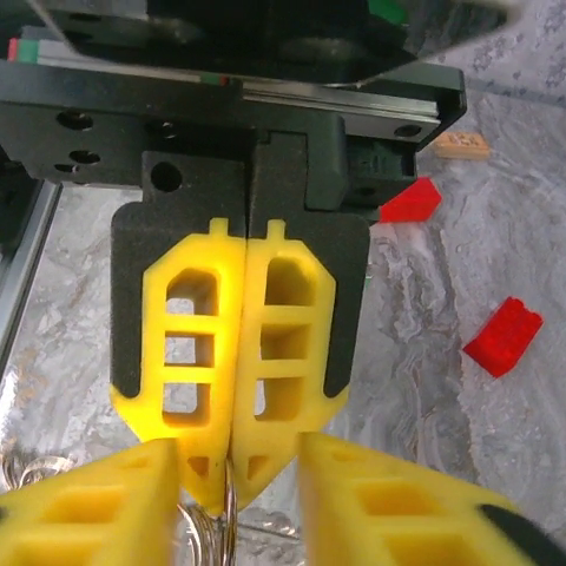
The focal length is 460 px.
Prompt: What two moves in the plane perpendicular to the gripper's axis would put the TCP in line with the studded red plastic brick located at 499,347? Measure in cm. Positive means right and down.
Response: [19.2, 11.2]

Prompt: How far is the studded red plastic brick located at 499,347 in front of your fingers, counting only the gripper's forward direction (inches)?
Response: 8.3

